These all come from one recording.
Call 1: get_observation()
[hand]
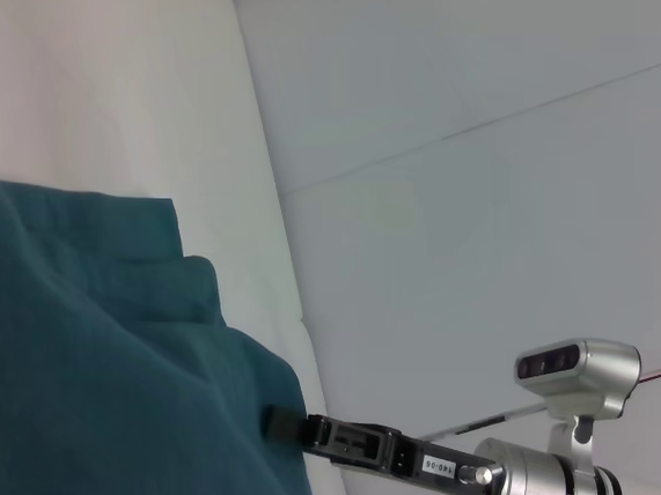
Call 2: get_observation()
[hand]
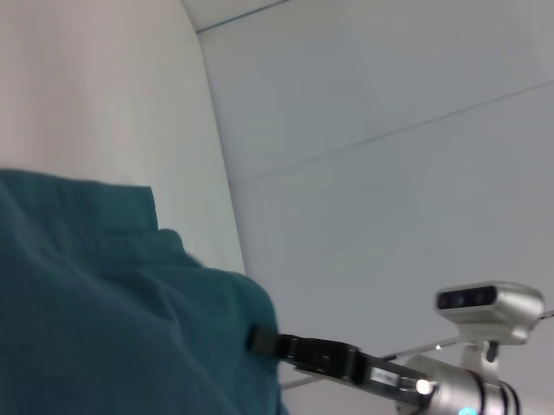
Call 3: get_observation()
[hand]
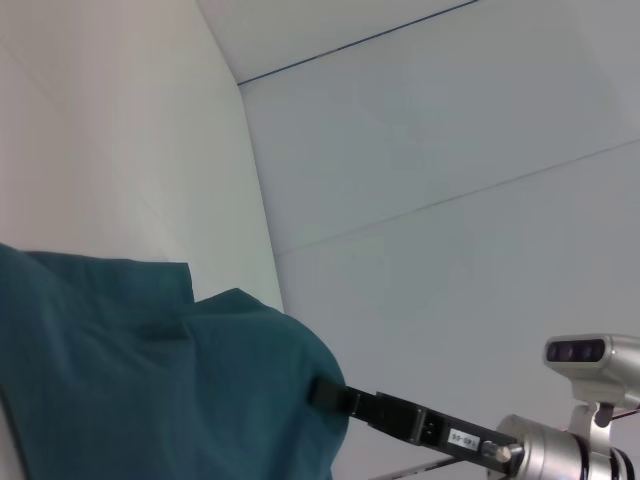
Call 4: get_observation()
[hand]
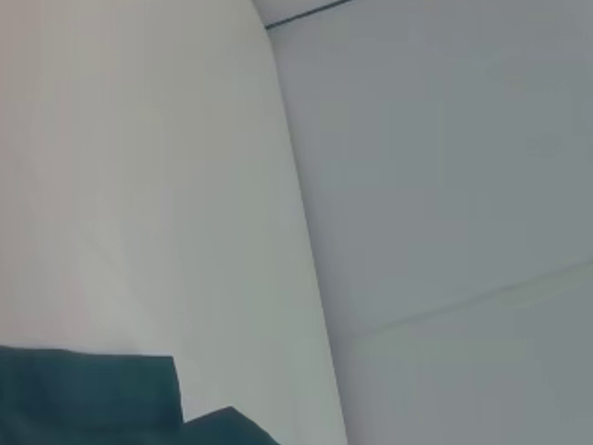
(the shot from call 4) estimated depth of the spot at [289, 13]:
118.2 cm
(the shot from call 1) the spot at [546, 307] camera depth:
83.0 cm
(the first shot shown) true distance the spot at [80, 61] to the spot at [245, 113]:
48.9 cm
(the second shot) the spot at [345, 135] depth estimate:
95.7 cm
